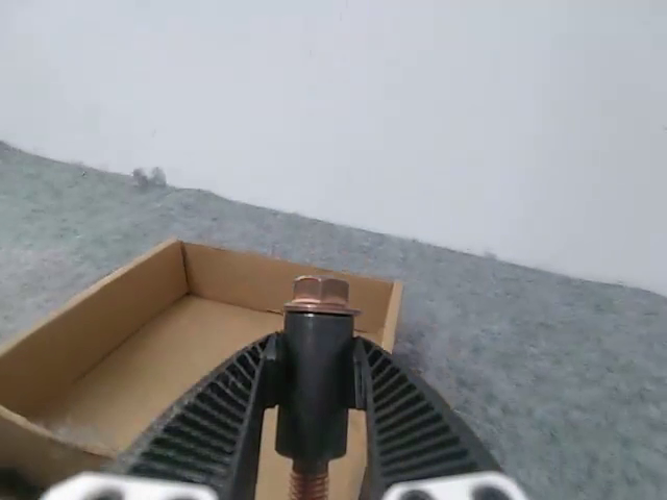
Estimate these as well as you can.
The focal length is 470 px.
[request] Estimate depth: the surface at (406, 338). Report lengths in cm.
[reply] About 30.2 centimeters from the camera.
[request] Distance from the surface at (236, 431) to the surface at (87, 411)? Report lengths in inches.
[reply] About 6.7 inches.
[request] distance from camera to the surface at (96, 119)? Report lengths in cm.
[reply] 51.5 centimeters or so.
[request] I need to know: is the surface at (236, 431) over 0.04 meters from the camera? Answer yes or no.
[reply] Yes.
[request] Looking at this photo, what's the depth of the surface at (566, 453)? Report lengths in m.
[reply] Looks like 0.229 meters.
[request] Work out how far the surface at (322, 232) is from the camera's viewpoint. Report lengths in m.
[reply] It's 0.440 meters away.
